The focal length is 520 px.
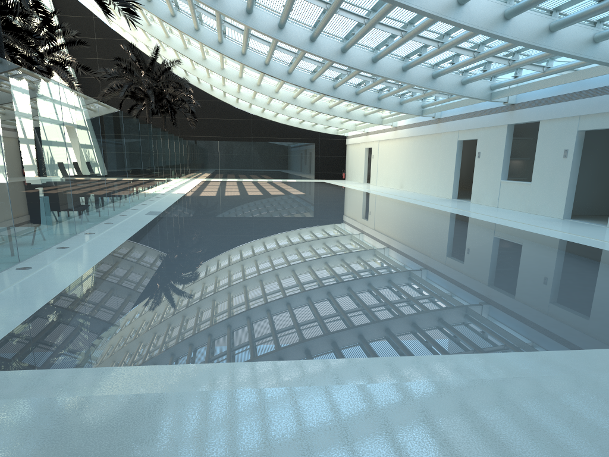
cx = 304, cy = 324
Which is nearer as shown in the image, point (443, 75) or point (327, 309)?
point (327, 309)

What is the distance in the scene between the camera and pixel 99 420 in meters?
2.95

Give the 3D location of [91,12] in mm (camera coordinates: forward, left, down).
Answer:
(35021, 14360, -21119)

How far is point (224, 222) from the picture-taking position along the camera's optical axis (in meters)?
12.5

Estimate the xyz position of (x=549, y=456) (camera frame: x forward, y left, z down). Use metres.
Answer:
(2.65, -1.26, 0.67)

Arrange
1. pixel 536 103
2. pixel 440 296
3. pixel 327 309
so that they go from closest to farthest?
pixel 327 309, pixel 440 296, pixel 536 103

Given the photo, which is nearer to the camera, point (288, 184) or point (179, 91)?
point (179, 91)

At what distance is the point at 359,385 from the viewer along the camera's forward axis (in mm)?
3453

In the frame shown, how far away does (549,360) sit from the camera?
403cm

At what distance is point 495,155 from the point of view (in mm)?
17543

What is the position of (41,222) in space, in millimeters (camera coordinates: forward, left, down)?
(8088, 4105, -1603)

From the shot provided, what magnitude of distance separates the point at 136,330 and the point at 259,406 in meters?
1.98

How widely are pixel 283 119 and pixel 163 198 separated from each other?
21.8 metres

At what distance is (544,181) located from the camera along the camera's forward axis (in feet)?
48.7

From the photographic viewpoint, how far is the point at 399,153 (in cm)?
2752

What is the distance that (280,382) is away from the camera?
3.53 meters

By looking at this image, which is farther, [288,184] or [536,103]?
[288,184]

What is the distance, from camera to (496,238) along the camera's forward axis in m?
10.7

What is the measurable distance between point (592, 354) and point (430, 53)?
1166 centimetres

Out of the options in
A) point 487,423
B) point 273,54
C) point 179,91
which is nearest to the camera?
point 487,423

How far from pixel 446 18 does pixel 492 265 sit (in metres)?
5.14

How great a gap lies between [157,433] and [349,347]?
6.29ft

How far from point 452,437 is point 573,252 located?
7.68m
